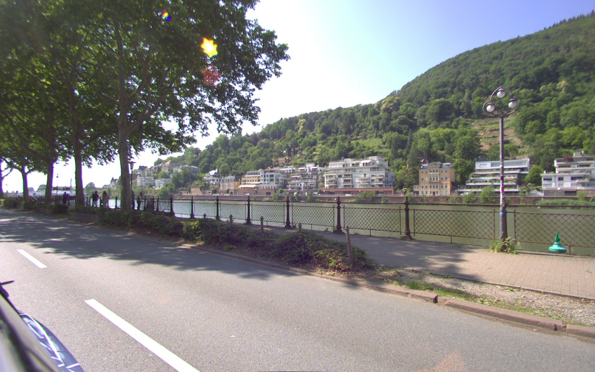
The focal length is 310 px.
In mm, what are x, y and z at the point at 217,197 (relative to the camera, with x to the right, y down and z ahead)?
(-3956, 644, 16108)

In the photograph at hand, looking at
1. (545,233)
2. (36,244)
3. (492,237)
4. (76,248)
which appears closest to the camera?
(545,233)

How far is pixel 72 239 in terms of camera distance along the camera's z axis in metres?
10.6

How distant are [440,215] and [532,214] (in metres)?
2.10

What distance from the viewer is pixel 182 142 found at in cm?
2870

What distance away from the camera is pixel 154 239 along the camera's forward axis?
10735 millimetres

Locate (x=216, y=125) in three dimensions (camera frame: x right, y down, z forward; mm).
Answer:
(-5782, -4390, 23515)

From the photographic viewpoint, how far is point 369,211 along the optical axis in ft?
33.2

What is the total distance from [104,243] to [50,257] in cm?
271

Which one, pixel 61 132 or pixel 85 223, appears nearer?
pixel 85 223

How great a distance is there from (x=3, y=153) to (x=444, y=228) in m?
60.9

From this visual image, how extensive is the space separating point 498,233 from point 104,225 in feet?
52.4

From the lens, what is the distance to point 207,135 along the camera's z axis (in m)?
24.0

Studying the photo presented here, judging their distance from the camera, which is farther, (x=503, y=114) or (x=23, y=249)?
(x=23, y=249)

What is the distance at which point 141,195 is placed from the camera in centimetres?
2830

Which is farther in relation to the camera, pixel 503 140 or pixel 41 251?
pixel 41 251

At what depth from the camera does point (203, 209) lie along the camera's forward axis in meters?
16.9

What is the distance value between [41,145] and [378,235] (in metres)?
48.1

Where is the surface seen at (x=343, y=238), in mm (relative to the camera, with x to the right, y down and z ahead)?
(1675, 1699, 10173)

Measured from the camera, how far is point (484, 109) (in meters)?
7.72

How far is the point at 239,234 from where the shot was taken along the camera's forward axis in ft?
28.0

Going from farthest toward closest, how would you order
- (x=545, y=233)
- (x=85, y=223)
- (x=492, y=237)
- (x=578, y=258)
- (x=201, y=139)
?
(x=201, y=139) → (x=85, y=223) → (x=492, y=237) → (x=545, y=233) → (x=578, y=258)

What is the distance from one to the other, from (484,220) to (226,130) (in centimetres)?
1917
